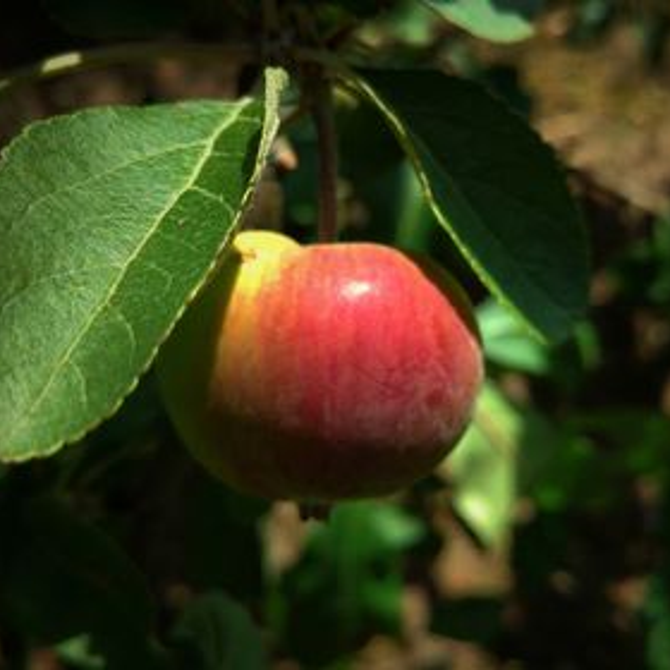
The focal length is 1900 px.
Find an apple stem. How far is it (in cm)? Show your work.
Pixel: (326, 159)
Edge pixels: (321, 72), (329, 240)
Size in the image = √((329 − 321)² + (240 − 72)²) = 168 px
Real size ≈ 2.8 cm
Depth = focal length × real size / size in the image = 1900 × 2.8 / 168 = 31.7 cm
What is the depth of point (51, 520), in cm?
37.2
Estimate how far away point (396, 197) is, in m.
0.415
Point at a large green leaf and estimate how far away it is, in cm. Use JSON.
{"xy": [96, 257], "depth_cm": 27.6}
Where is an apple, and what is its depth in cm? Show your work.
Pixel: (321, 369)
Edge pixels: (161, 379), (482, 360)
Size in the image = √((482 − 161)² + (379 − 360)²) = 322 px
Real size ≈ 5.0 cm
Depth = focal length × real size / size in the image = 1900 × 5.0 / 322 = 29.5 cm
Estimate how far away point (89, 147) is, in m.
0.290
